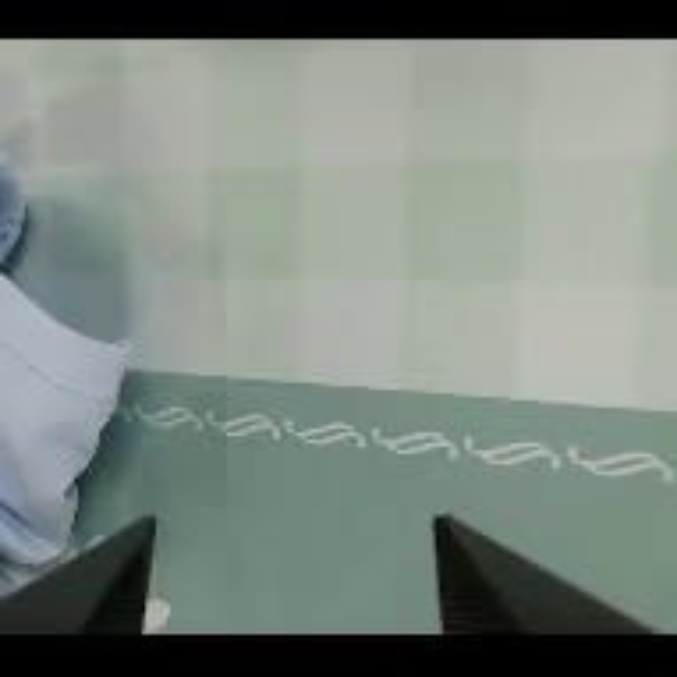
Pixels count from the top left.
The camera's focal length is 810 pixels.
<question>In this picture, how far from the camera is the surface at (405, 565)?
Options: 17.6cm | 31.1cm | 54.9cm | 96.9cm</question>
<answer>31.1cm</answer>
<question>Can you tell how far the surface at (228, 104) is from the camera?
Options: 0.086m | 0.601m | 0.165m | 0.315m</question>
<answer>0.315m</answer>
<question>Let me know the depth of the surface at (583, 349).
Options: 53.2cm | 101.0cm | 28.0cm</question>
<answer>28.0cm</answer>
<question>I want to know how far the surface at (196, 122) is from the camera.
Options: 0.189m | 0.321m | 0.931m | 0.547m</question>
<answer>0.321m</answer>
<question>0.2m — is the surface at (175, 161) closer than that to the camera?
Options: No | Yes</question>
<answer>No</answer>
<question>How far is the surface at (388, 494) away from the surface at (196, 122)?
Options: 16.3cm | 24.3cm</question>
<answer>16.3cm</answer>
